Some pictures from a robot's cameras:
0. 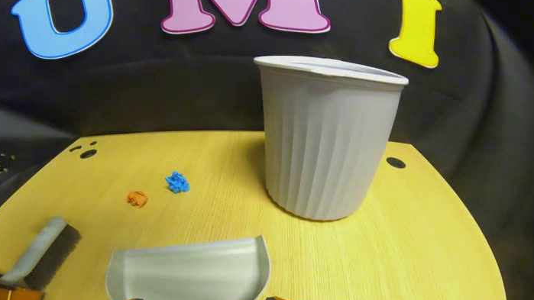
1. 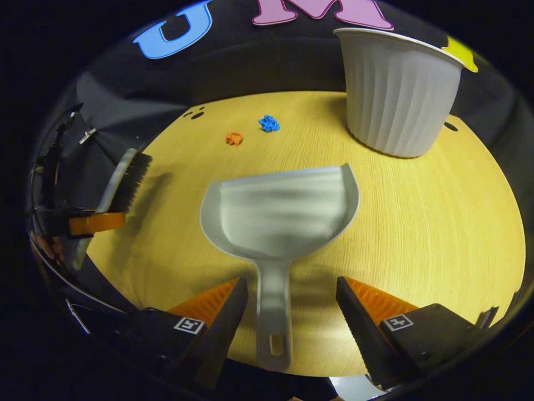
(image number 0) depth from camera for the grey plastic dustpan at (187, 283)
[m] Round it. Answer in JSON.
{"result_m": 0.23}
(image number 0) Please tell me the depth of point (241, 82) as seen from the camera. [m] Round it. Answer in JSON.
{"result_m": 0.59}
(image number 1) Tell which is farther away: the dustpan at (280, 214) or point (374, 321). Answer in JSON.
{"result": "dustpan at (280, 214)"}
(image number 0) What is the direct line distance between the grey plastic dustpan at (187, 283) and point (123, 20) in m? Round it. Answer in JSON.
{"result_m": 0.65}
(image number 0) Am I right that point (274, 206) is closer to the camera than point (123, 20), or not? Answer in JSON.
{"result": true}
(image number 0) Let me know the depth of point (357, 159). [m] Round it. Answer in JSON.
{"result_m": 0.31}
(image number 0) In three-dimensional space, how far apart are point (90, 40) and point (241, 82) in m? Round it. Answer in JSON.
{"result_m": 0.42}
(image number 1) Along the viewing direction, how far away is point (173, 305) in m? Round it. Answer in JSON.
{"result_m": 0.18}
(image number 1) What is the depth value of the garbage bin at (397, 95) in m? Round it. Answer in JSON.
{"result_m": 0.14}
